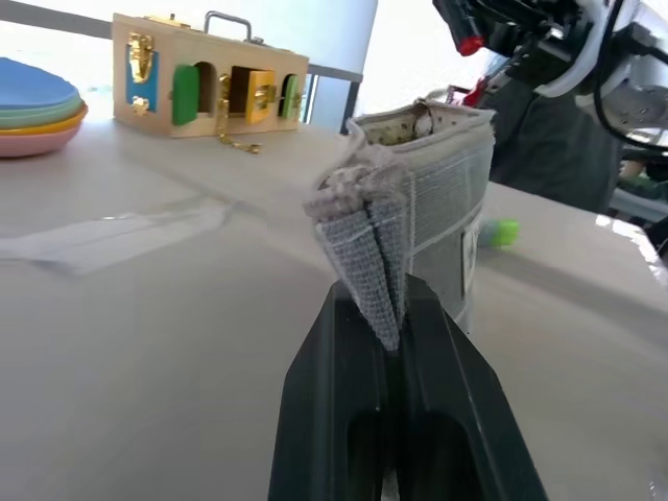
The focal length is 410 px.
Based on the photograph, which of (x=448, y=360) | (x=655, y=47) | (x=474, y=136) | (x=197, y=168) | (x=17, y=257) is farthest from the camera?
(x=197, y=168)

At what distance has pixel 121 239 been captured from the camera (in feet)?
0.866

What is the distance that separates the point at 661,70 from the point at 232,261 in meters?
0.344

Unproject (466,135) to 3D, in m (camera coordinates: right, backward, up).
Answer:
(0.041, -0.126, 0.037)

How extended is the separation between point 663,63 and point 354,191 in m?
0.364

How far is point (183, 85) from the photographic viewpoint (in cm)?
50.8

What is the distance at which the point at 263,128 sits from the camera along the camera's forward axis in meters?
0.675

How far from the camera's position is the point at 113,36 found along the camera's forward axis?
525 mm

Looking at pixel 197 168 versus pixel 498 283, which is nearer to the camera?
pixel 498 283

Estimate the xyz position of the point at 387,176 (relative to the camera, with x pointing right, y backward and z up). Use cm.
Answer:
(0.9, -6.8, 1.3)

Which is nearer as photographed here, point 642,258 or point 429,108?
point 429,108

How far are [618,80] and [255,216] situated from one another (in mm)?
303

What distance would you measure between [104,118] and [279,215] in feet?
1.200

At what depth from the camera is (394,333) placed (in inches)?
2.64

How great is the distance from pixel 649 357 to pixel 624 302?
0.093 metres

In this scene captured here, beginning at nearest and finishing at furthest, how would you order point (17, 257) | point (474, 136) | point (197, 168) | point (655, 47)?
point (474, 136), point (17, 257), point (655, 47), point (197, 168)

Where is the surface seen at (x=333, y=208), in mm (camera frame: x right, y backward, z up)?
(0, -64, 7)

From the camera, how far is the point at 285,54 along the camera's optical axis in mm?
651

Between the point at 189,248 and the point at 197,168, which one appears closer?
the point at 189,248

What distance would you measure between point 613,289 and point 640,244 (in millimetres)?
207

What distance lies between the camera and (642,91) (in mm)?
314

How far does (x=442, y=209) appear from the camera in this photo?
0.120 m

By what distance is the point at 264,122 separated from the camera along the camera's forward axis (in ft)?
2.197
